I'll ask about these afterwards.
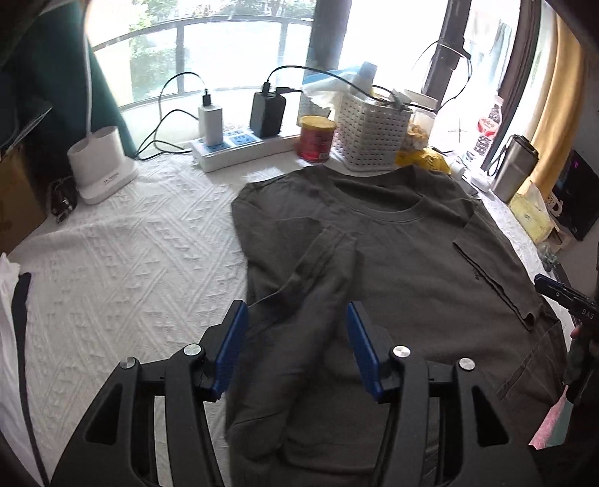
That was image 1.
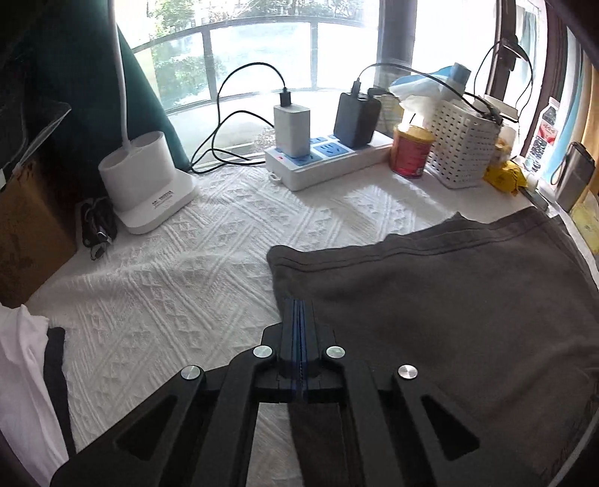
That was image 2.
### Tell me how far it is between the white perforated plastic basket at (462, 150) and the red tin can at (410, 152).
2.9 inches

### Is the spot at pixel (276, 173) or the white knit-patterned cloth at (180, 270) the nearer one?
The white knit-patterned cloth at (180, 270)

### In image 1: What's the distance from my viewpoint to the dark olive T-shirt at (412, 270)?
8.7 inches

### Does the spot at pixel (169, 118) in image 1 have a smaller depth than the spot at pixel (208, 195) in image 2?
No

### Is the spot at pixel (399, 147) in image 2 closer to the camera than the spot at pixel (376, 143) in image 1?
Yes

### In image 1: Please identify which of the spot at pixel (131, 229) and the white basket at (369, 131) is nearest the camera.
The spot at pixel (131, 229)

